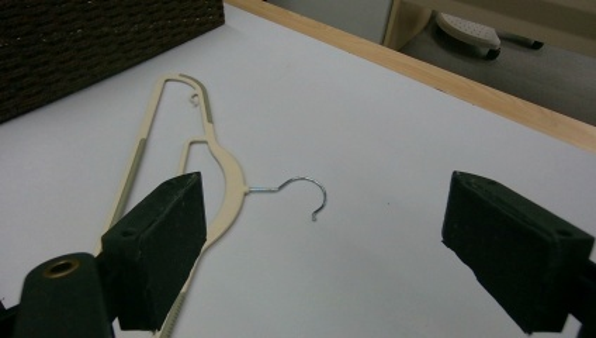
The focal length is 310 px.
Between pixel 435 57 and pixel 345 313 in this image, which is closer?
pixel 345 313

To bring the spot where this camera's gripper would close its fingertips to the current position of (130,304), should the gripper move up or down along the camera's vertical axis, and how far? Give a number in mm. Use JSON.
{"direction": "down", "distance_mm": 24}

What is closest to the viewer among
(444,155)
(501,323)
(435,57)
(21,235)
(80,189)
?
(501,323)

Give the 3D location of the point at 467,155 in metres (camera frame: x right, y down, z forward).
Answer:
(0.194, -0.015, 0.347)

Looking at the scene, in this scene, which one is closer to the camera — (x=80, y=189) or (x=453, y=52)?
(x=80, y=189)

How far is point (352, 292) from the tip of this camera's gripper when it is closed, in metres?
0.166

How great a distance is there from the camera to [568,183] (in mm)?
323

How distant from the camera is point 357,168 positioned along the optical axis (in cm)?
33.2

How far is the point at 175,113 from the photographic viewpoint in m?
0.383

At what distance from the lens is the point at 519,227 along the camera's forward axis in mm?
69

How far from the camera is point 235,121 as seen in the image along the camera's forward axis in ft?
1.231

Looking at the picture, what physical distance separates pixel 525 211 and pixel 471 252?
0.020m

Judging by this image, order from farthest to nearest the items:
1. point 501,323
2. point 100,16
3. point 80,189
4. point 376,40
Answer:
point 376,40 → point 100,16 → point 80,189 → point 501,323

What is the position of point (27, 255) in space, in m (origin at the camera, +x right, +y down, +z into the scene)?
(-0.230, 0.074, 0.258)

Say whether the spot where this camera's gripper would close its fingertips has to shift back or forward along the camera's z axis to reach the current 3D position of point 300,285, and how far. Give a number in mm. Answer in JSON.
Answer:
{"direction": "forward", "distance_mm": 136}

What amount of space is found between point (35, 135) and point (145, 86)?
0.452 feet

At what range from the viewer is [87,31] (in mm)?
380

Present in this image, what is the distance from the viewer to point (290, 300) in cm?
24.0

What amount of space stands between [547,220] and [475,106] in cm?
39.5

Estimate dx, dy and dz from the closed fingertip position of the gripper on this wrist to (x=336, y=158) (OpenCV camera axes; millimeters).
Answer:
(35, -18, 228)

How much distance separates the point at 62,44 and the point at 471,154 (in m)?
0.502

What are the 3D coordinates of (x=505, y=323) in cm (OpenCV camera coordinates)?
(15.9, 11.8, 23.2)

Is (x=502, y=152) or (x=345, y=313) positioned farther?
(x=502, y=152)

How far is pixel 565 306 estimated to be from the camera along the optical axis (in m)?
0.065

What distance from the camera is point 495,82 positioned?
1.516 metres

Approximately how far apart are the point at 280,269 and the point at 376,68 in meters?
0.341

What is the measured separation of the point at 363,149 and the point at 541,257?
0.951ft
